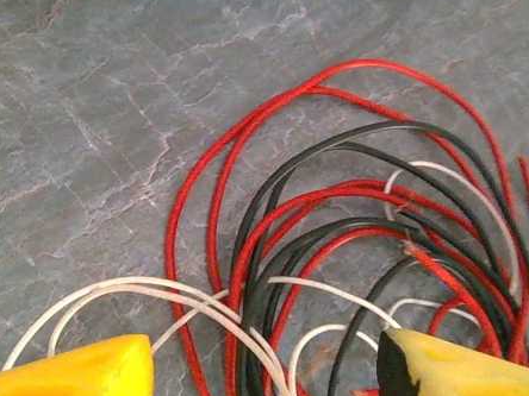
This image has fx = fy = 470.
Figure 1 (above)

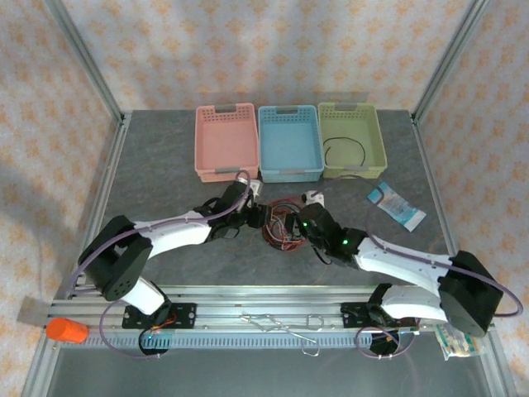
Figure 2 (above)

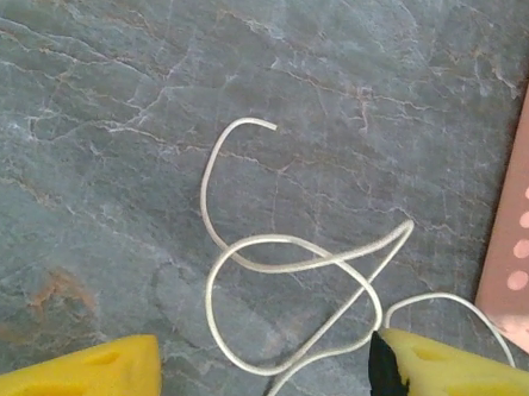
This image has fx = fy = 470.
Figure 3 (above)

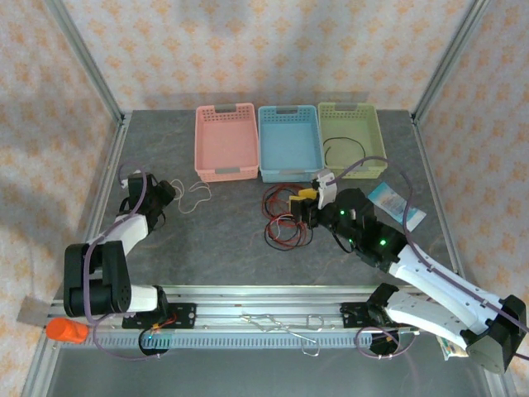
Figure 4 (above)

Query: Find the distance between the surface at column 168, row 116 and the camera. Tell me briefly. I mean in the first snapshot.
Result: Somewhere near 0.172 m.
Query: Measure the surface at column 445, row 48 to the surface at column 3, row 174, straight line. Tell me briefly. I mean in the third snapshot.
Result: Around 0.210 m, point to point.
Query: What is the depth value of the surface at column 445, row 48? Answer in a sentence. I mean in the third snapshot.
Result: The depth is 0.238 m.
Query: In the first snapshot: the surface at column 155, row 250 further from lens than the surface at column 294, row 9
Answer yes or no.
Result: no
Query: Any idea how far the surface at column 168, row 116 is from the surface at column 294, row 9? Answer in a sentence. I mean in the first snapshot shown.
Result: The distance is about 0.078 m.
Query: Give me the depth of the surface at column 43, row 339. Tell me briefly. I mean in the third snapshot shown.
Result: Somewhere near 0.133 m.
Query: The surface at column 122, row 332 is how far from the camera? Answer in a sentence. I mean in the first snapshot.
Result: Its depth is about 0.149 m.
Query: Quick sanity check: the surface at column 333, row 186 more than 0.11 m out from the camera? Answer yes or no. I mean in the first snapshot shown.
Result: yes
